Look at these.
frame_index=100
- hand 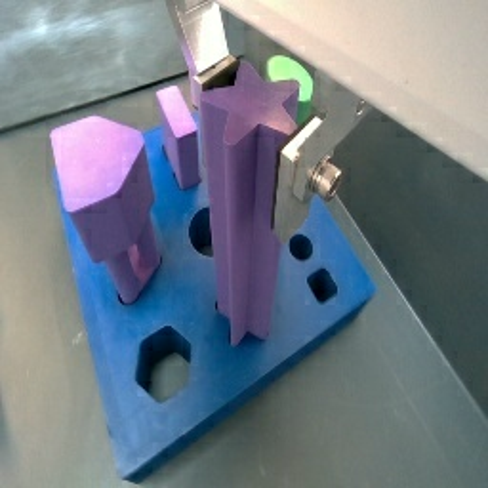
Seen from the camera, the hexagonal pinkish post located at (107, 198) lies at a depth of 6 in.
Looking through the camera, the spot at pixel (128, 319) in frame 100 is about 9 in away.
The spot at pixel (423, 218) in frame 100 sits 11 in from the camera.
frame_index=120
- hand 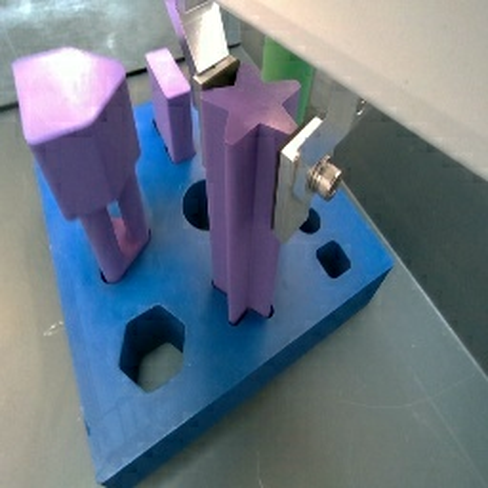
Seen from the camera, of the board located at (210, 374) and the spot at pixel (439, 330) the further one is the spot at pixel (439, 330).
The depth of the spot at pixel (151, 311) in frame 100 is 9 in.
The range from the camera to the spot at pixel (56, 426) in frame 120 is 8 in.
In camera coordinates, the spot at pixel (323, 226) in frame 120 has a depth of 10 in.
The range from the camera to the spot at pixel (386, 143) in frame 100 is 12 in.
